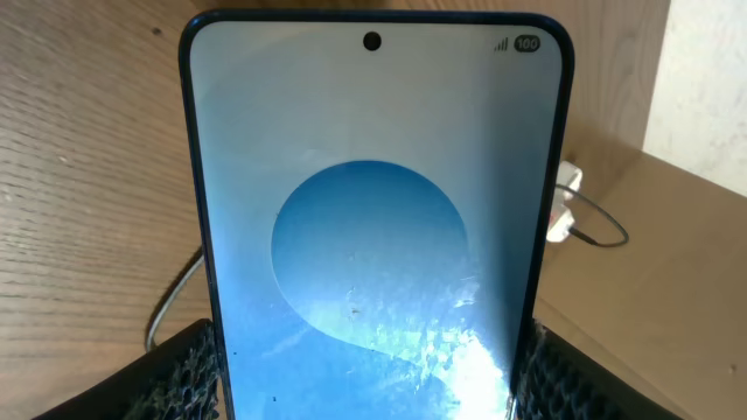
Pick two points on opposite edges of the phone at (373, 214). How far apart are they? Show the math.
True size ≈ 7.0 cm
Edges: (200, 214), (548, 216)
Apparent size = √((548 − 200)² + (216 − 214)²) = 348 px
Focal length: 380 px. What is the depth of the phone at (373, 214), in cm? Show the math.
Depth = focal length × true size / apparent size = 380 × 7.0 / 348 = 7.6 cm
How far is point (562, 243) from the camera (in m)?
0.888
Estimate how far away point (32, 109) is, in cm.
13.0
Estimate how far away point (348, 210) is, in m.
0.077
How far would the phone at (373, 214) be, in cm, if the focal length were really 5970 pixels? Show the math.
Depth = focal length × true size / apparent size = 5970 × 7.0 / 348 = 120.1 cm
